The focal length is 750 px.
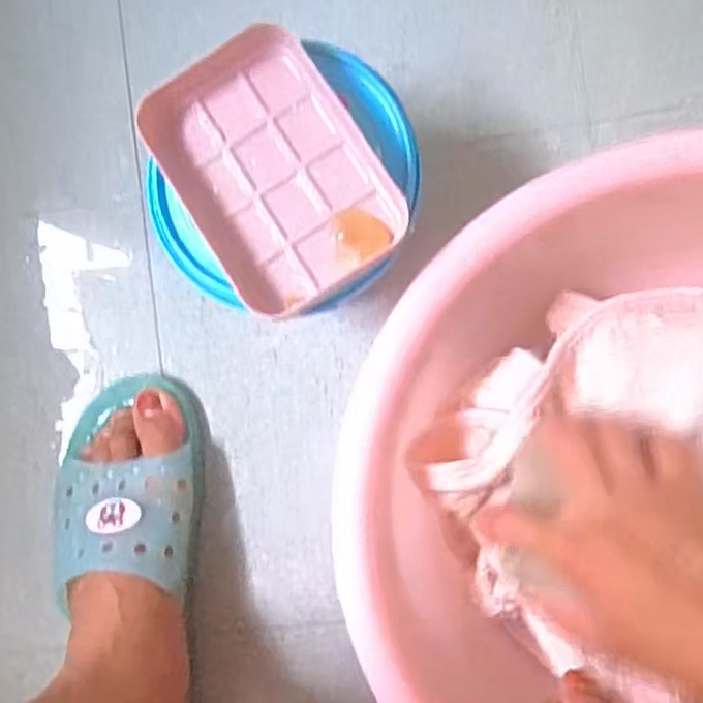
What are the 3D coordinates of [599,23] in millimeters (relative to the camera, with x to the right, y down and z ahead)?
(158, -209, 479)

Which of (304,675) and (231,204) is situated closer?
(231,204)

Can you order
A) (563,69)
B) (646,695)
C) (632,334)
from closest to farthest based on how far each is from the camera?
1. (646,695)
2. (632,334)
3. (563,69)

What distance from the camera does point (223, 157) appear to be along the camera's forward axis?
36.9 cm

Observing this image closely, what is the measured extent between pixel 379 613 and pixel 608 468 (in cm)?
13.1

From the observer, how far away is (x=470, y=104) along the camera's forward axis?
0.49 meters

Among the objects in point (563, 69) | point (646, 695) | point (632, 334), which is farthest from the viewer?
point (563, 69)

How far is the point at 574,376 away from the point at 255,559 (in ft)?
0.78

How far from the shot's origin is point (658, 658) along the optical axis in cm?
32.8

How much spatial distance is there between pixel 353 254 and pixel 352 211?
2.1 centimetres

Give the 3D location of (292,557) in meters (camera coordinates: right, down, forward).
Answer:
(-0.039, 0.136, 0.495)

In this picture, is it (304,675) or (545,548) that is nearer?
(545,548)

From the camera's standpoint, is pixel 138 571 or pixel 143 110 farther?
pixel 138 571

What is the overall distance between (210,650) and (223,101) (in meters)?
0.35

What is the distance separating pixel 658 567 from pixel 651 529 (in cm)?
1.6

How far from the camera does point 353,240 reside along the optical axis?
359 millimetres

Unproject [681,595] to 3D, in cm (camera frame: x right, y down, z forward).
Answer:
(13.9, 10.3, 31.8)

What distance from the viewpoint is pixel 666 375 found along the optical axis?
0.41 metres

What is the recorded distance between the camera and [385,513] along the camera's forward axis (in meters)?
0.39

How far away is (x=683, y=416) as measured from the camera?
0.40m

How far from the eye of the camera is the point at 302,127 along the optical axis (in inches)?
14.47

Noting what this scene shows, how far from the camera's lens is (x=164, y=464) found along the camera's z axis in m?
0.46

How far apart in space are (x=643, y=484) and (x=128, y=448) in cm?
30.6
